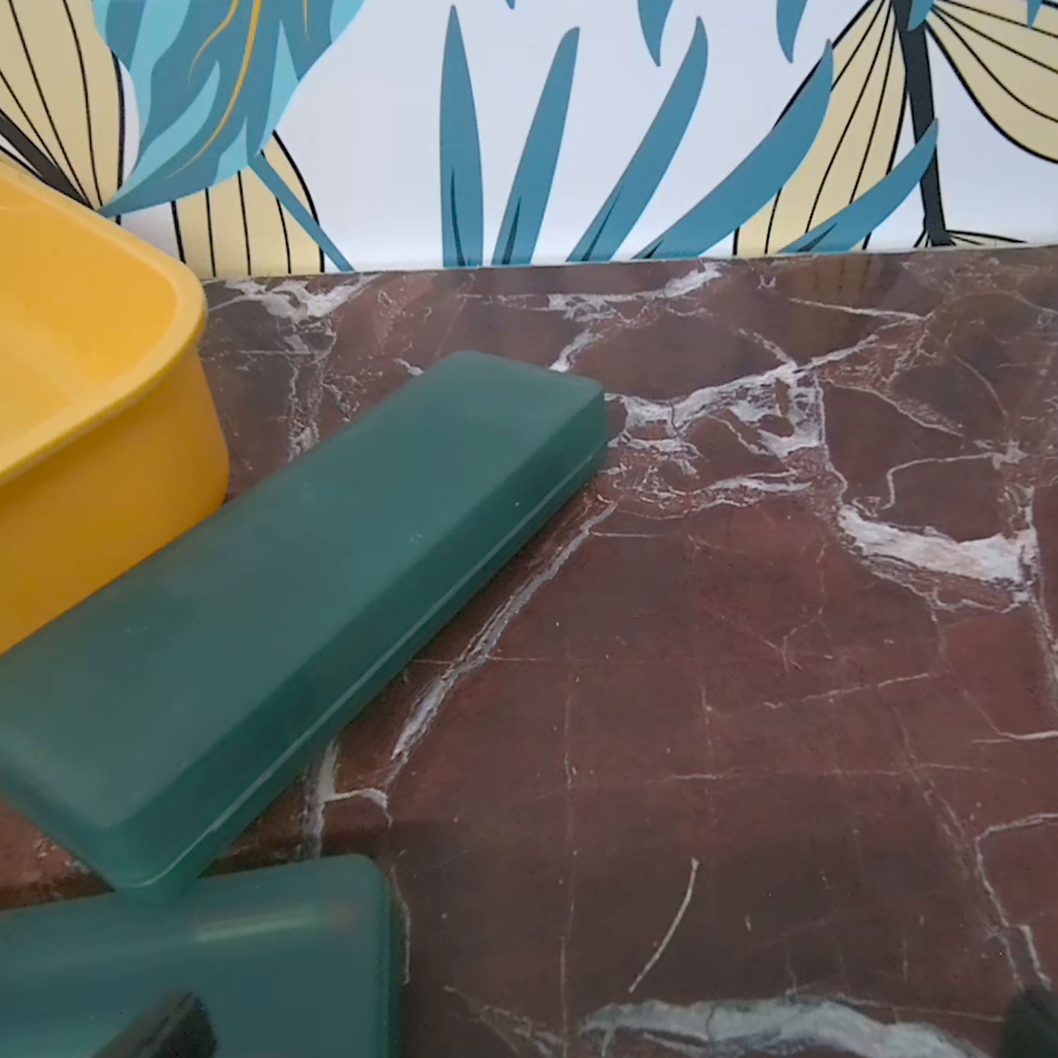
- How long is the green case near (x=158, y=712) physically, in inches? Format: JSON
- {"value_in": 7.3}
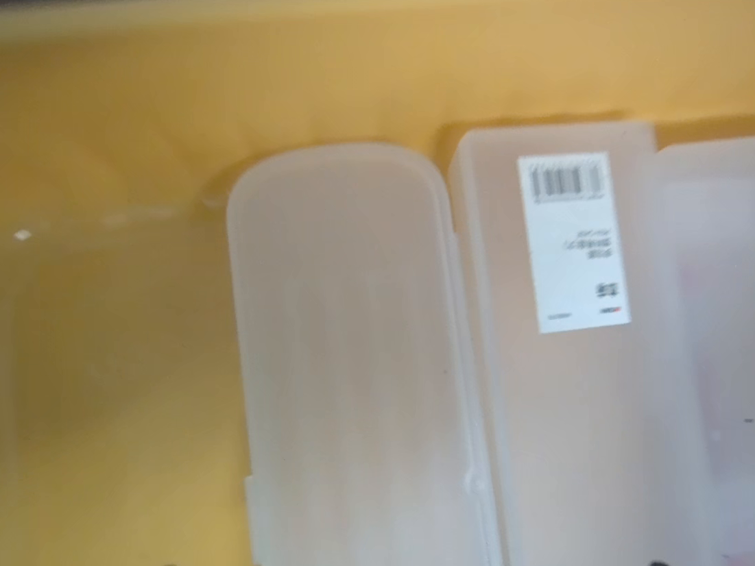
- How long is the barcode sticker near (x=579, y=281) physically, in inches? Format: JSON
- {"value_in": 2.2}
